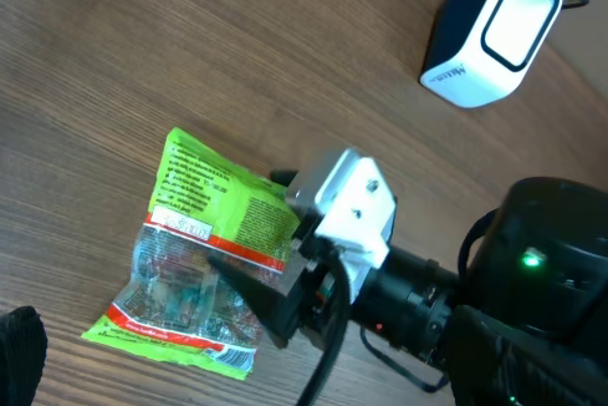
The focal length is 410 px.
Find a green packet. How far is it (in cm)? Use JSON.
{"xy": [178, 319], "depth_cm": 28.6}
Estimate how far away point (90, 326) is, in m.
0.29
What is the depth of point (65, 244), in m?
0.28
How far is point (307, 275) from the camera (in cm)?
24.1
